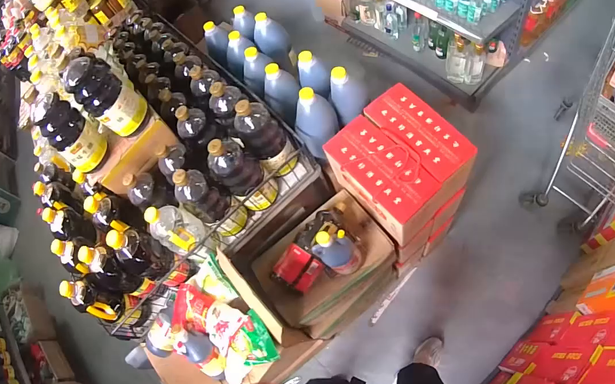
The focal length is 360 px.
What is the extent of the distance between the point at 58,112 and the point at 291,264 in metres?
0.731

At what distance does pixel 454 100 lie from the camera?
5.997ft

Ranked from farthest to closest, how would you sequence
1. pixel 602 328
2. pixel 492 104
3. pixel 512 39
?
pixel 492 104, pixel 512 39, pixel 602 328

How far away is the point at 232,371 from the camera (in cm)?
83.8

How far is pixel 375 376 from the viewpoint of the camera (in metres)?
1.340

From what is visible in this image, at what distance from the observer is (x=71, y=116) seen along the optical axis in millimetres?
710

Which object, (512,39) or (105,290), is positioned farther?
(512,39)

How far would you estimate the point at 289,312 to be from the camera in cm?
98.8

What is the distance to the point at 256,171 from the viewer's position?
89.0 centimetres

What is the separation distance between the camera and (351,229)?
1.048 meters

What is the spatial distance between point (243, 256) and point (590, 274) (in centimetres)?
133.5

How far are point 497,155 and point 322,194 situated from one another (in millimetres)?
1170

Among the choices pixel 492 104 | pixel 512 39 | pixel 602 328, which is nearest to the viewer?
pixel 602 328

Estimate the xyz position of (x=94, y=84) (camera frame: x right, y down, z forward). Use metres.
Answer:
(-0.498, -0.249, 0.686)

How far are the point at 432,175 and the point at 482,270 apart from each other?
1007 millimetres

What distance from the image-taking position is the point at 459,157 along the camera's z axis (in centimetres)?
83.9

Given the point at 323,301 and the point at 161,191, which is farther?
the point at 323,301

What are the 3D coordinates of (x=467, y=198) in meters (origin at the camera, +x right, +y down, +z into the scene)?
(0.821, 0.031, 1.693)

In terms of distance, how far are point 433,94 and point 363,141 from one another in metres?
1.308

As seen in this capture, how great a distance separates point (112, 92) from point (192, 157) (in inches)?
11.33

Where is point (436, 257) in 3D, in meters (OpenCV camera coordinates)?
(0.621, 0.316, 1.619)

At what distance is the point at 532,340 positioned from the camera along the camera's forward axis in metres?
1.192
